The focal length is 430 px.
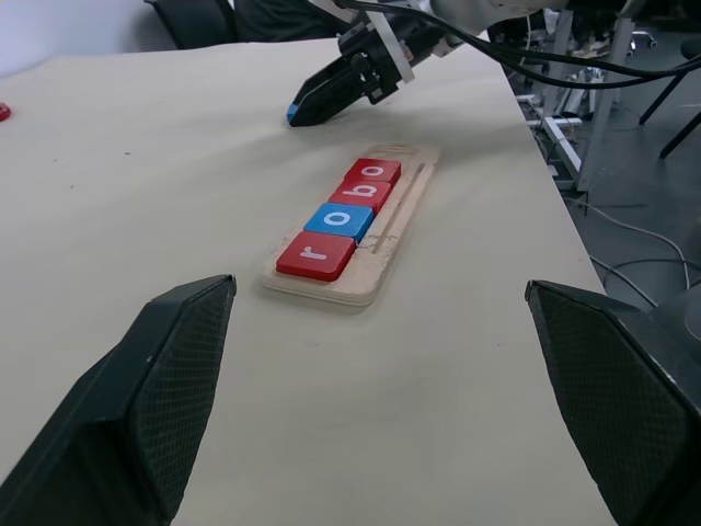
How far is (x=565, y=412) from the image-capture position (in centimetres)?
8.7

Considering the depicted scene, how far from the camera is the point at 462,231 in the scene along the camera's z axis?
25.3 centimetres

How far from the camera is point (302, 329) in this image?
0.675ft

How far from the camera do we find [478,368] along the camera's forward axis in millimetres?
180

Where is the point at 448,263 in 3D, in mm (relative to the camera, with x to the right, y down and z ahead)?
(53, -1, 232)

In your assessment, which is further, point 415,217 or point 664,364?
point 415,217

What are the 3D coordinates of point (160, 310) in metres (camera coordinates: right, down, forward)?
(-0.033, 0.008, 0.074)

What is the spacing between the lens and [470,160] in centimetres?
32.0

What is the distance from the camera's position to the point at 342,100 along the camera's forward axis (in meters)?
0.376

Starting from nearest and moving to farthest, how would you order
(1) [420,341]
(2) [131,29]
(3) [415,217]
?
(1) [420,341]
(3) [415,217]
(2) [131,29]

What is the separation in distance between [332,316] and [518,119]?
270 mm

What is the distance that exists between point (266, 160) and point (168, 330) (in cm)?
30.5

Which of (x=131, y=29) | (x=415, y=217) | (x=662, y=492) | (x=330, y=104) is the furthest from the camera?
(x=131, y=29)

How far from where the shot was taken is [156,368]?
6.4cm

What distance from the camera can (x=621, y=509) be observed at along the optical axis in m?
0.069

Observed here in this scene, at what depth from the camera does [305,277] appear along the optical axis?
22.7cm

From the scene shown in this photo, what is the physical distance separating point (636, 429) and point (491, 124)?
1.132 ft

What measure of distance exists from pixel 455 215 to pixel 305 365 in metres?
0.137

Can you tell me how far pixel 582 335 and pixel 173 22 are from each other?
3.625 feet

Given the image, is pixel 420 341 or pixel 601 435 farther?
pixel 420 341

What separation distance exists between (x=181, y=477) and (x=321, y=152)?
31.2 cm

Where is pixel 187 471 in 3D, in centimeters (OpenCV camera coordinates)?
(-2.8, 3.5, 7.3)

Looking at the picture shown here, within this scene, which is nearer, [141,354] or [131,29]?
[141,354]
